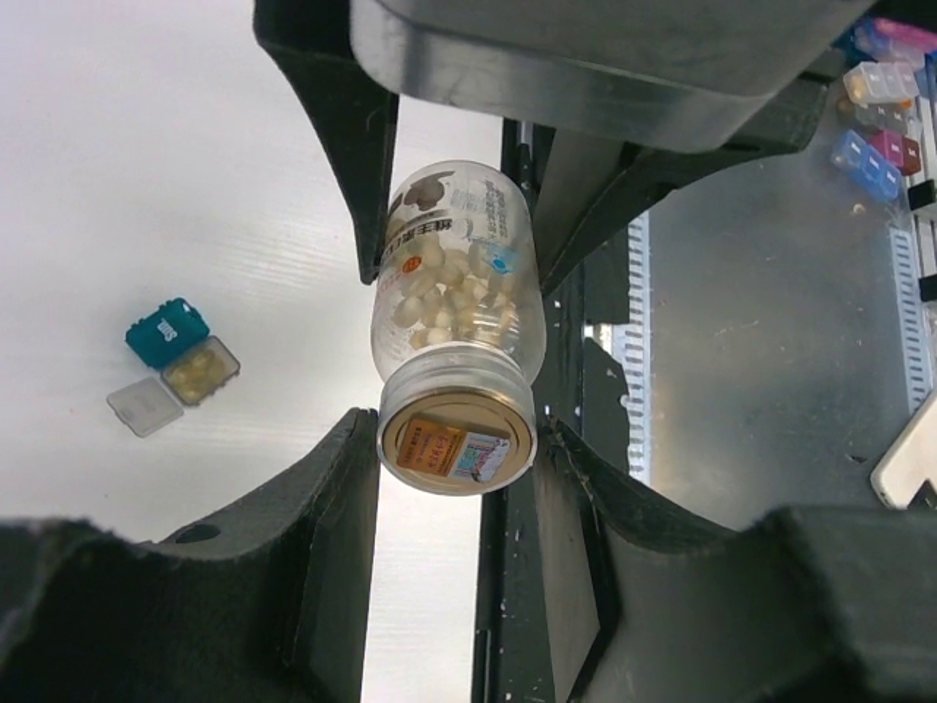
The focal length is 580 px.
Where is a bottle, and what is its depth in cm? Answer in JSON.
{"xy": [457, 322], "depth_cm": 14.8}
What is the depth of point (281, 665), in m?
0.061
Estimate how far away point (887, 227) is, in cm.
64.1
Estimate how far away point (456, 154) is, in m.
0.451
